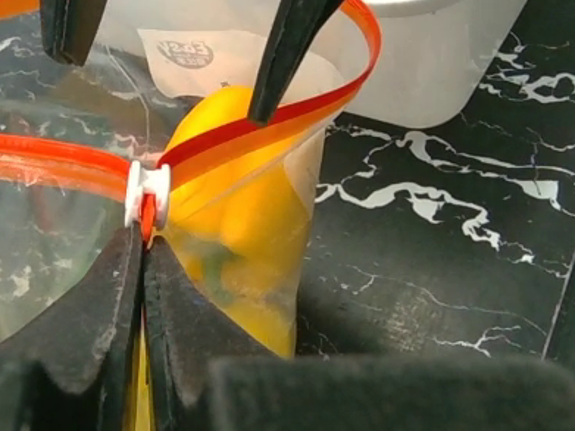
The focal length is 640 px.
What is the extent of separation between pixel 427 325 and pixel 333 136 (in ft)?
0.474

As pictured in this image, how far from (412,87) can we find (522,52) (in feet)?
0.368

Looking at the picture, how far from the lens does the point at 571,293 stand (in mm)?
365

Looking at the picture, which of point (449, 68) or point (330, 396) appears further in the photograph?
point (449, 68)

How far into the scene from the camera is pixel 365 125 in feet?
1.468

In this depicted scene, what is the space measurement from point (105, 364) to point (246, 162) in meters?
0.112

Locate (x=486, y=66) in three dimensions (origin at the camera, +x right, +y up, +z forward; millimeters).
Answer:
(122, 95, 430)

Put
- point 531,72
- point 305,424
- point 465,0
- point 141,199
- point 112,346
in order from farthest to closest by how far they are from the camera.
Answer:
point 531,72, point 465,0, point 141,199, point 112,346, point 305,424

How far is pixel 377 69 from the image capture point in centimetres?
37.6

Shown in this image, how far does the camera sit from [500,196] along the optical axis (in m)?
0.401

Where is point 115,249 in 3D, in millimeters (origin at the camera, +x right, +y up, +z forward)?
(-35, -7, 126)

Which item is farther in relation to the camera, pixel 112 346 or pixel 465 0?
pixel 465 0

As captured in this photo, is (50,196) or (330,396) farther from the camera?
(50,196)

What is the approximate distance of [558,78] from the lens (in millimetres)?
435

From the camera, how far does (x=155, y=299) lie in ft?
0.329

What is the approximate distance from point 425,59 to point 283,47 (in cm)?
23.8

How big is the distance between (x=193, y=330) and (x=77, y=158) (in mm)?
85

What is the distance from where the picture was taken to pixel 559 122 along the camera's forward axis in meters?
0.418

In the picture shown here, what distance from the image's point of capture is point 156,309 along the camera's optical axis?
97 millimetres

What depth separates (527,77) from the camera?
440 millimetres

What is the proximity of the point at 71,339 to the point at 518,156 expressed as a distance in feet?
1.216

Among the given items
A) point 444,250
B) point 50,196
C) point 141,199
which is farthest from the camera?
point 444,250

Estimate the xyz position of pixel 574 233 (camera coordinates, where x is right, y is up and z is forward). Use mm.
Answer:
(150, -8, 381)
